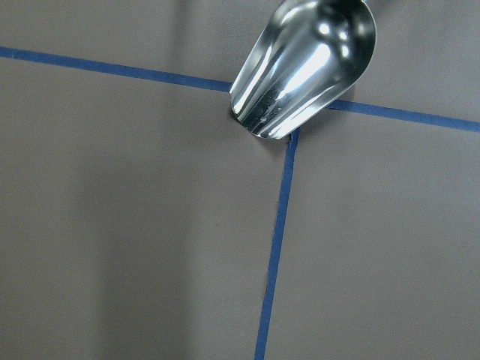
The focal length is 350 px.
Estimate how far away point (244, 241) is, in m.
0.356
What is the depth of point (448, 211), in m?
0.360
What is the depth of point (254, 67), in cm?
33.2
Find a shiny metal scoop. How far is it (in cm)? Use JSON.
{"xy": [312, 50], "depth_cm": 32.7}
